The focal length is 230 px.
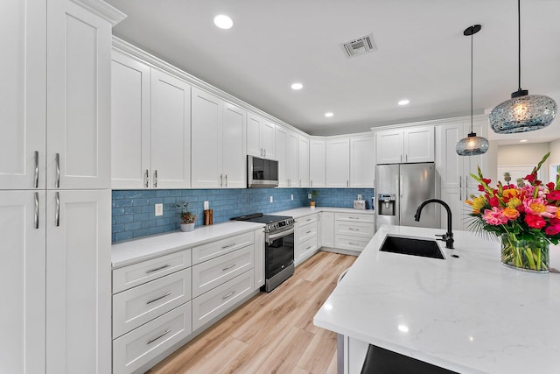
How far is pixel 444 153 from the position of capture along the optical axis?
12.1 ft

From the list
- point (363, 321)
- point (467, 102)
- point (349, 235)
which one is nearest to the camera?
point (363, 321)

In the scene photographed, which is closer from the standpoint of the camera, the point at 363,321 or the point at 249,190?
the point at 363,321

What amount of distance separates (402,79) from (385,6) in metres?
1.31

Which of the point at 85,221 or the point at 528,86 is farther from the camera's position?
the point at 528,86

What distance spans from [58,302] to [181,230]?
47.7 inches

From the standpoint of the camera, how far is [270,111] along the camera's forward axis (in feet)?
13.2

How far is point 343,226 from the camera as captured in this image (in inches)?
176

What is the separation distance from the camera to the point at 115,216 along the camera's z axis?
1.95 metres

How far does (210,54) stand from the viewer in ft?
7.29

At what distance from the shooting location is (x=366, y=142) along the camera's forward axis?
4500 millimetres

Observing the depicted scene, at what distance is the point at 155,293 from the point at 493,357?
1.88 m

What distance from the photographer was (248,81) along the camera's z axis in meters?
2.79

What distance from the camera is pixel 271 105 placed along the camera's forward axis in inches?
145

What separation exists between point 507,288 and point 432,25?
1914 millimetres

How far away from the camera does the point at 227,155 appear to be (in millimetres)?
2721

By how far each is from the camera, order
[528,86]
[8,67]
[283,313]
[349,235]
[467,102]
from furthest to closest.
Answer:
[349,235], [467,102], [528,86], [283,313], [8,67]

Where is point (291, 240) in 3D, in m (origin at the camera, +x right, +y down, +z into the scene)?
(0.18, 0.80, 3.42)

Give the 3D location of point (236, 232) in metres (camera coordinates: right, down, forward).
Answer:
(-0.46, 0.48, 2.41)

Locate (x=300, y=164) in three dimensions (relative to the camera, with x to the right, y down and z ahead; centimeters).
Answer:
(41, -45, 453)

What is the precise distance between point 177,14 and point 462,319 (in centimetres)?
241

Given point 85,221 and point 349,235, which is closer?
point 85,221

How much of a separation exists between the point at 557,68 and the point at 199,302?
14.3ft
